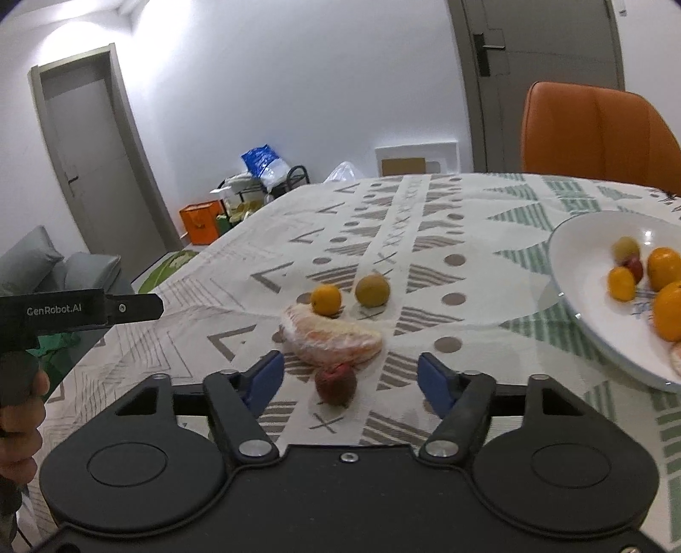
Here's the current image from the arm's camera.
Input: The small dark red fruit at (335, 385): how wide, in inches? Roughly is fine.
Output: It's about 1 inch across.
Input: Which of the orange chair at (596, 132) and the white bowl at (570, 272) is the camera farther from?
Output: Probably the orange chair.
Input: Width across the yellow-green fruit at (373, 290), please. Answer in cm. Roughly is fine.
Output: It's about 3 centimeters across.
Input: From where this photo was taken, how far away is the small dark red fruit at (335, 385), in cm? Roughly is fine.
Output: It's roughly 17 centimeters from the lens.
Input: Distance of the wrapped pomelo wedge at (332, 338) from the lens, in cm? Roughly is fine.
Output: Looks like 20 centimeters.
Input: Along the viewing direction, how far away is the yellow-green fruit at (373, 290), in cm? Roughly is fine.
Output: Estimated at 24 centimeters.
